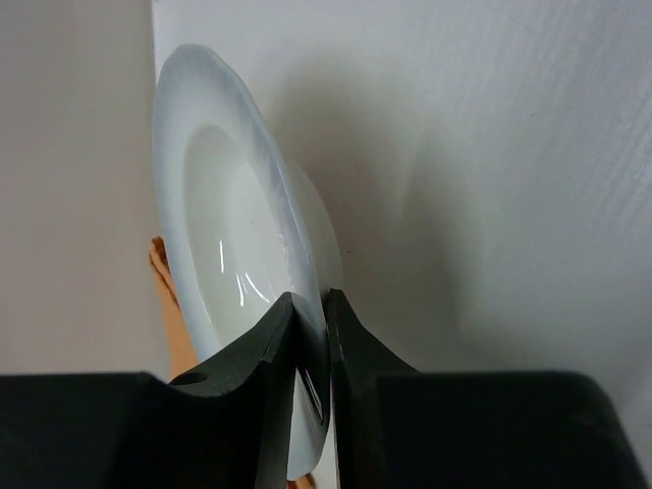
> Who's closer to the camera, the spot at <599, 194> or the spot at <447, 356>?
The spot at <599, 194>.
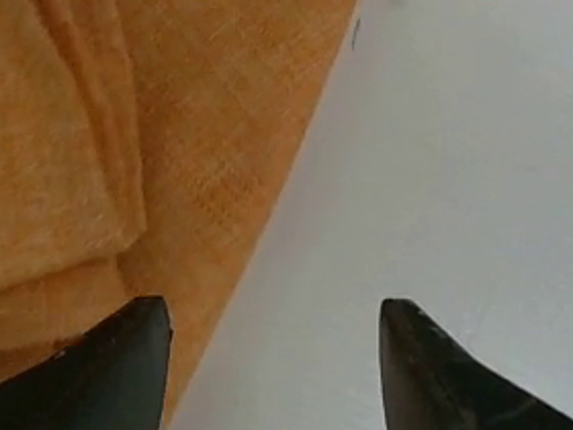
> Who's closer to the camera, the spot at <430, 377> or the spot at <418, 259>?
The spot at <430, 377>.
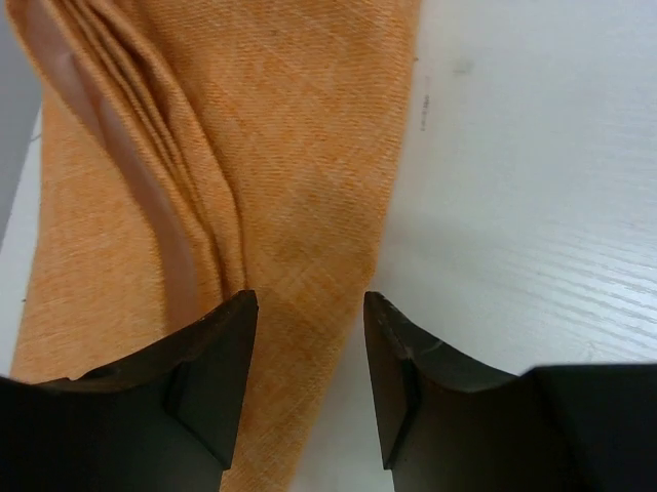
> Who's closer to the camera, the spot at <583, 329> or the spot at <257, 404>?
The spot at <583, 329>.
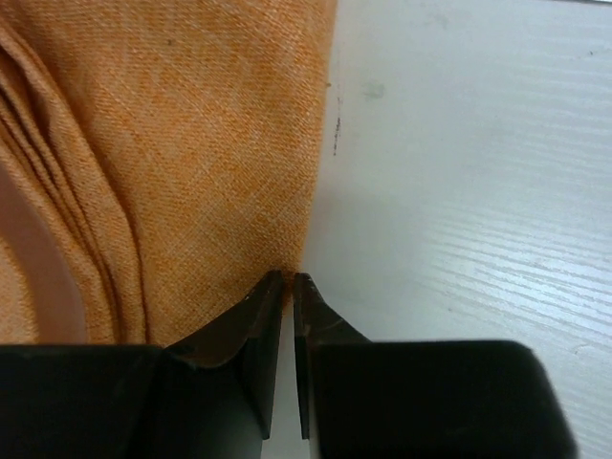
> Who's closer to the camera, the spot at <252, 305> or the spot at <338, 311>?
The spot at <252, 305>.
